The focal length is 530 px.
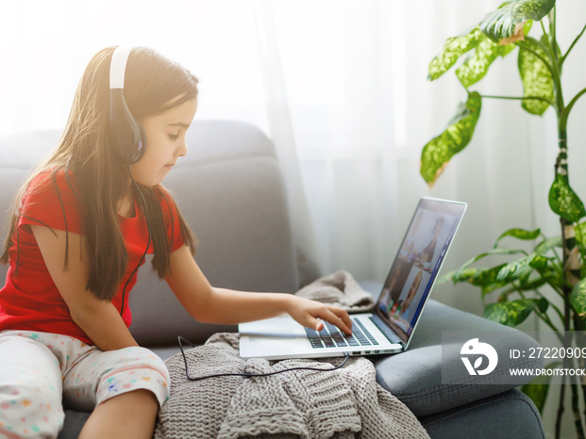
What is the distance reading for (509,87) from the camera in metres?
1.57

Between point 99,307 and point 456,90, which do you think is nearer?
point 99,307

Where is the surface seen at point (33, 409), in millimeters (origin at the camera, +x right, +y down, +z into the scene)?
(-338, 248, 697)

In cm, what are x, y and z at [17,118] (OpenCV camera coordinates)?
(-69, -25, 133)

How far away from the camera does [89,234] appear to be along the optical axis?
866 mm

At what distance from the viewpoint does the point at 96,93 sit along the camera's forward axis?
87 centimetres

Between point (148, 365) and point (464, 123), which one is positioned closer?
point (148, 365)

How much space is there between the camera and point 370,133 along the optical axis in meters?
1.55

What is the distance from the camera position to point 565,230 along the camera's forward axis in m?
1.17

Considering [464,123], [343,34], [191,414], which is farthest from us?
[343,34]

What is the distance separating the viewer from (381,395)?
84cm

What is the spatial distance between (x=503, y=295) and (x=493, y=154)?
0.45 meters

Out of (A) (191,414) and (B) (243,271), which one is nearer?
(A) (191,414)

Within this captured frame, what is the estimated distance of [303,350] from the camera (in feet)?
3.15

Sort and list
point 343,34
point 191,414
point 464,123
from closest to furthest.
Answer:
point 191,414 → point 464,123 → point 343,34

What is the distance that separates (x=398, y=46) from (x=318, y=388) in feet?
3.55

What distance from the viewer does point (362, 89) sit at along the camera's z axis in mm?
1520

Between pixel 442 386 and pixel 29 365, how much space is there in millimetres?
626

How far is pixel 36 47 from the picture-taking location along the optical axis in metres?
1.32

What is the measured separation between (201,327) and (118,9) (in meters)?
0.81

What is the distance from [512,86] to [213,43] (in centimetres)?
87

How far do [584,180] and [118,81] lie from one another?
4.36ft

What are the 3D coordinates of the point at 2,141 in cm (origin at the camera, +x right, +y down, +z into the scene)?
(-72, -19, 132)
